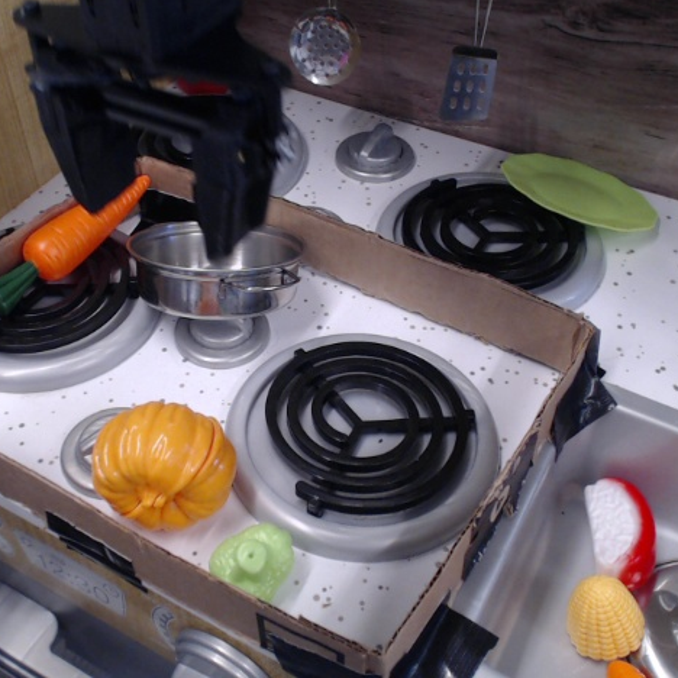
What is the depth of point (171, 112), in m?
0.272
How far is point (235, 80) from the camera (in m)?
0.248
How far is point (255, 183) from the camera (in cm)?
29.2
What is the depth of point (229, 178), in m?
0.264
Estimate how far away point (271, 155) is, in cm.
26.1
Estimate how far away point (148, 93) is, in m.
0.280
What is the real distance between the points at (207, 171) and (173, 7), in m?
0.047
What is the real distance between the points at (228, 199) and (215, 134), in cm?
2.2
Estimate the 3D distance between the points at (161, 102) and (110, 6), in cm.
3.4
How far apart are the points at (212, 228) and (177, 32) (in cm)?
6.0
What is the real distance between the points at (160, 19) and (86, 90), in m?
0.050
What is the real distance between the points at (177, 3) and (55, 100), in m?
0.057
